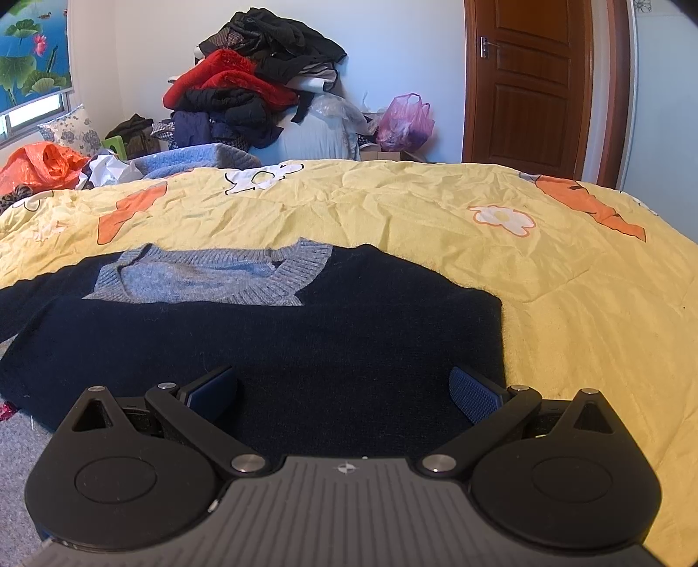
<question>Depth to the spot at pixel (197, 50), please. (in meters)</question>
<answer>1.30 meters.</answer>
<question>Depth to the spot at pixel (174, 294), please. (in meters)</question>
<answer>0.21 meters.</answer>
<question>Depth to the spot at pixel (614, 200), please. (in meters)</question>
<answer>0.31 meters.</answer>
<question>Depth to the spot at pixel (318, 148), please. (in meters)</question>
<answer>1.43 meters.</answer>
<question>Depth to the spot at pixel (147, 149), please. (in meters)</question>
<answer>1.86 meters.</answer>
